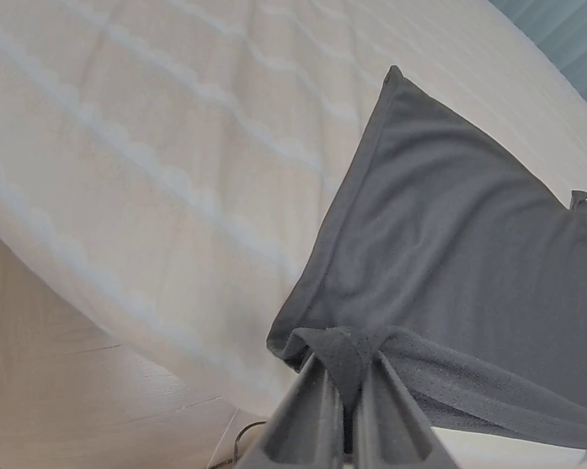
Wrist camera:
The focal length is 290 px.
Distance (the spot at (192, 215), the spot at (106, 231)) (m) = 0.054
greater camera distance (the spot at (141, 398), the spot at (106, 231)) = spot at (141, 398)
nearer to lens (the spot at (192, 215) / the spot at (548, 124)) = spot at (192, 215)
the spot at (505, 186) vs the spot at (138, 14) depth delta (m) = 0.076
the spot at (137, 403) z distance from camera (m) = 0.479
